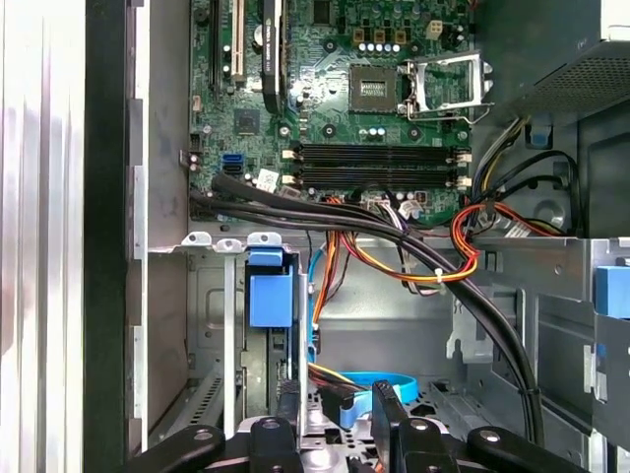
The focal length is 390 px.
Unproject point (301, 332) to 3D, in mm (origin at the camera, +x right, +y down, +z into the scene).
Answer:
(-7, 49, 210)

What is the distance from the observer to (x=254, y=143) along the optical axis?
336 mm

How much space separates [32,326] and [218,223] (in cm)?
19.4

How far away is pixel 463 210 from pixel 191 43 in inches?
10.71

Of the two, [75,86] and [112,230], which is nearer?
[112,230]

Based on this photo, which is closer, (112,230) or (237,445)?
(237,445)

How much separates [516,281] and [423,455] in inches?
8.52

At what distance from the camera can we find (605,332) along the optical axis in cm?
18.7

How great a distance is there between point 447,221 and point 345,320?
0.416ft

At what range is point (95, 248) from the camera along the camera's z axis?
6.98 inches

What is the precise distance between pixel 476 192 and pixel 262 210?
0.622 feet

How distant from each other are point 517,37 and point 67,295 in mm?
426

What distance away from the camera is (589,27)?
21.3 centimetres

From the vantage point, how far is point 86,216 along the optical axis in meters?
0.177

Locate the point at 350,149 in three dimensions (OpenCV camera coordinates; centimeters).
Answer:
(3.1, -7.9, 33.5)

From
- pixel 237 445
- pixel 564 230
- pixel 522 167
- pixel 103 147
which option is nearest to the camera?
pixel 237 445

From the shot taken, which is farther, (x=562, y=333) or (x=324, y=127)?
(x=324, y=127)

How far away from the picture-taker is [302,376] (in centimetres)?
20.9

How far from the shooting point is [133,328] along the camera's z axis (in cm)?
18.4

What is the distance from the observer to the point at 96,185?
0.177 metres

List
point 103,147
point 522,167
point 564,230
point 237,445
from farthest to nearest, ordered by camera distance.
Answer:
1. point 564,230
2. point 522,167
3. point 103,147
4. point 237,445

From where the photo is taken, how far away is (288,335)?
0.666 ft

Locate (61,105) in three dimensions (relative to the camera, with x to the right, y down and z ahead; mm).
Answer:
(-228, -121, 346)
